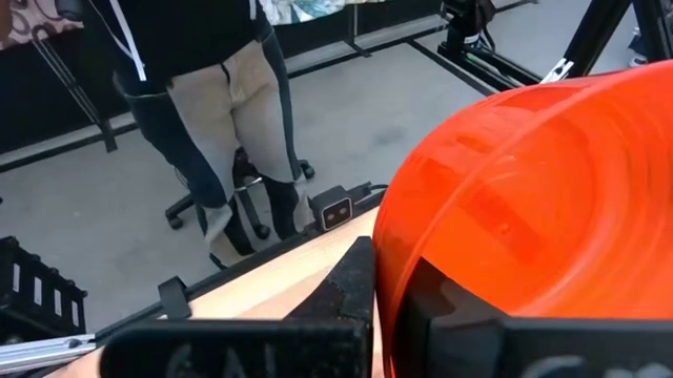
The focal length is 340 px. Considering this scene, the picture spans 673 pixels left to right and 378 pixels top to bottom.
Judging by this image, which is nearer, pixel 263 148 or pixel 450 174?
pixel 450 174

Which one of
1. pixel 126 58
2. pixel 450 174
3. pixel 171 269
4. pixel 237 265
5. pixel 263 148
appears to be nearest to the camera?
pixel 450 174

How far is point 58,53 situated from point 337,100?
4.235ft

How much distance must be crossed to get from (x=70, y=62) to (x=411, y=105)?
1639 millimetres

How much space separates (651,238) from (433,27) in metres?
2.645

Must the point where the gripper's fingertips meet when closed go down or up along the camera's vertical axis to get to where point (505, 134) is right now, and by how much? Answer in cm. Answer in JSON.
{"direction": "up", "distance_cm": 3.2}

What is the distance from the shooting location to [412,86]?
193.2 cm

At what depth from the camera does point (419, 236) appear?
0.082m

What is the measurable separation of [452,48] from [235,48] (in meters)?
0.454

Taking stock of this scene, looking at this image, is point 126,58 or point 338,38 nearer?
point 126,58

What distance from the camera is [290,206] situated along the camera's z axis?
3.222ft

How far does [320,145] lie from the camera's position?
5.290 ft

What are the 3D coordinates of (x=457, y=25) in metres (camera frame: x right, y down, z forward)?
(0.252, -0.348, 0.712)

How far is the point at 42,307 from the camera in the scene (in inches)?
18.68

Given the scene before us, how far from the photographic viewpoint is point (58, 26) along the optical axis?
4.560 ft

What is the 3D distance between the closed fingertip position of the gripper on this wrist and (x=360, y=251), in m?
0.018

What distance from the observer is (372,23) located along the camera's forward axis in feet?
7.351

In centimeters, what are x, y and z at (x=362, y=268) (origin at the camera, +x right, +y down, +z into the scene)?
(0.6, 1.8, 8.0)

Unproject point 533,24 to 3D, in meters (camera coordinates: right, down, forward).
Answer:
(1.332, -1.135, 2.296)

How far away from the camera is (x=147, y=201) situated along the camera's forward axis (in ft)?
4.768

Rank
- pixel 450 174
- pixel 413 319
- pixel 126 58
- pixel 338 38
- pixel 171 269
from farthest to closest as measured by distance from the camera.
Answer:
pixel 338 38 → pixel 171 269 → pixel 126 58 → pixel 450 174 → pixel 413 319

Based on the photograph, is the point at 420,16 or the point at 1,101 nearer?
the point at 1,101

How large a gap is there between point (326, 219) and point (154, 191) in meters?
1.316

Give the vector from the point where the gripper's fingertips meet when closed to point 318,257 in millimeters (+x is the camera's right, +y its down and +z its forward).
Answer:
(-36, 68, 330)

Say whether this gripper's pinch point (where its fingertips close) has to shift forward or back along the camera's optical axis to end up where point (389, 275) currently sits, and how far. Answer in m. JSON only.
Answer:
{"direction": "back", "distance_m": 0.028}

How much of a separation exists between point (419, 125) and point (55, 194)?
1.716 meters

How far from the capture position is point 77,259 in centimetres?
127.5
